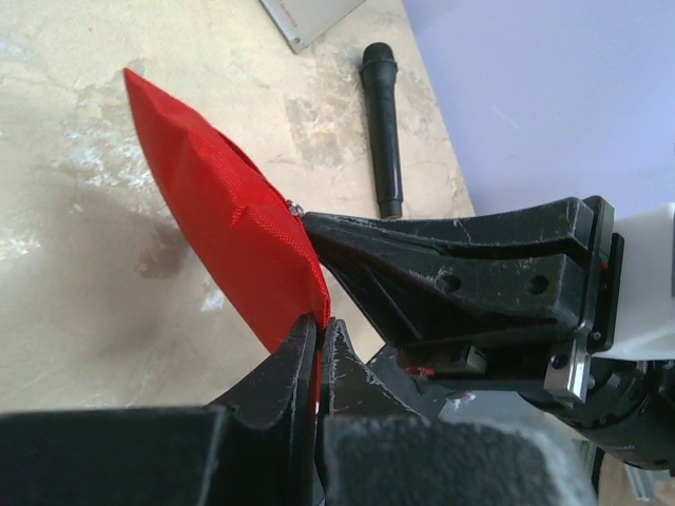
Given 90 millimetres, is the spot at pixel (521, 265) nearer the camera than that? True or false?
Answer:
false
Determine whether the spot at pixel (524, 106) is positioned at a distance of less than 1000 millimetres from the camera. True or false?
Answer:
true
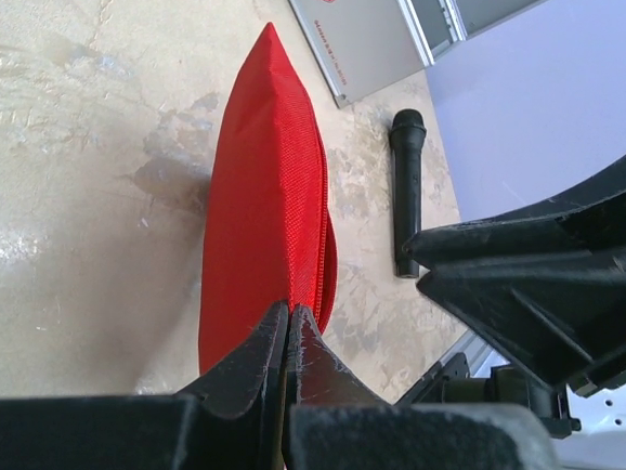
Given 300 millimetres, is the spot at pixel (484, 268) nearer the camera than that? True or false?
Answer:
true
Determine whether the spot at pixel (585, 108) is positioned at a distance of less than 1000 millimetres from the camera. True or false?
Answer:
true
